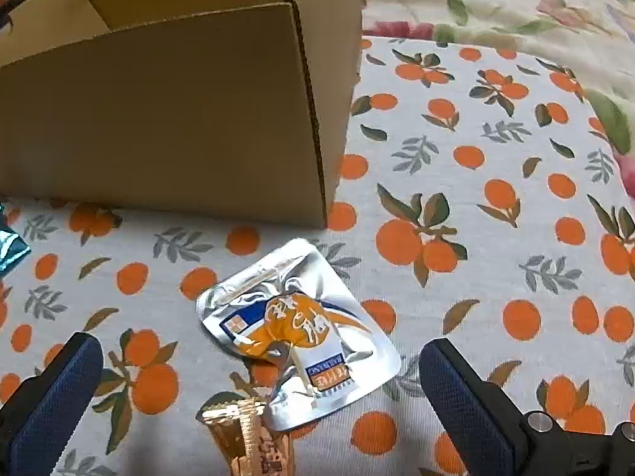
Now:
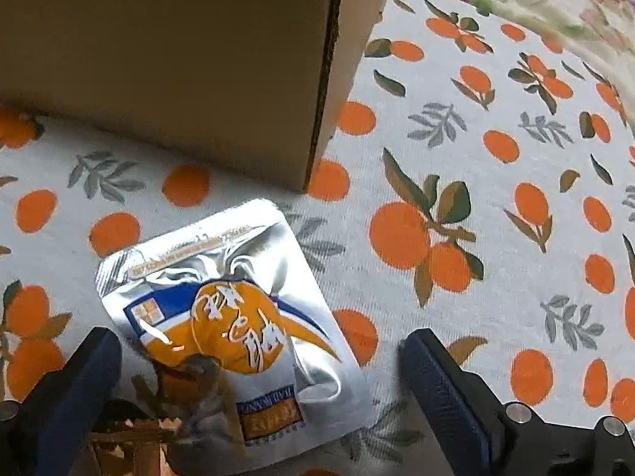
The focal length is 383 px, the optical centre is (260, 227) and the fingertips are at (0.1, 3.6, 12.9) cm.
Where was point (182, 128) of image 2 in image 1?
[232, 201]
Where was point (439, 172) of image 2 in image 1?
[421, 190]
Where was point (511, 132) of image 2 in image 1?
[476, 143]
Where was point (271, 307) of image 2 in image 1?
[317, 306]
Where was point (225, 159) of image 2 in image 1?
[264, 217]
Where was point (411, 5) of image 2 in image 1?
[382, 58]
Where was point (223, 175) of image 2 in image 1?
[266, 228]
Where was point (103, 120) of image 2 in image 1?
[167, 205]
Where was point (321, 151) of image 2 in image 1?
[332, 197]
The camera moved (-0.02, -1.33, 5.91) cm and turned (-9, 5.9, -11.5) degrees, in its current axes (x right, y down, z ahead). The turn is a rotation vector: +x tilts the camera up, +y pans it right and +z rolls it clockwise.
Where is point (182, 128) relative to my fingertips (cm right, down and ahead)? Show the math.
In image 1: (232, 201)
Lens distortion: too large to triangulate
Estimated depth ≈ 13.5 cm
Right of the camera ≈ -2.9 cm
Down from the camera ≈ -3.6 cm
Offset = (right, down, depth) - fingertips = (-2.9, -3.6, 13.5) - (0.1, 3.6, 12.9) = (-3.0, -7.2, 0.6) cm
If I closed now, would that point be between the fingertips? no
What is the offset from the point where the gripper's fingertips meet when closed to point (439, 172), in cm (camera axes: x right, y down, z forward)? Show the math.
In image 1: (421, 190)
Lens distortion: noticeable, but triangulation still works here
Corrected for the turn = (421, 190) rotated by (9, -5.9, 11.5) degrees = (389, 160)
Parallax in x = 389 - 439 = -50 px
Pixels from centre = 389 - 260 = 129 px
Depth = (focal length × move right - pixels from centre × move ahead) / parallax = (383 × (-0.02) - 129 × 5.91) / (-50) = (-7.66 - 762.39) / (-50) = -770.05 / (-50) = 15.4 cm
Right of the camera ≈ 7.9 cm
Down from the camera ≈ -2.4 cm
Offset = (right, down, depth) - fingertips = (7.9, -2.4, 15.4) - (0.1, 3.6, 12.9) = (7.8, -6.0, 2.5) cm
If I closed now, would that point be between the fingertips? no
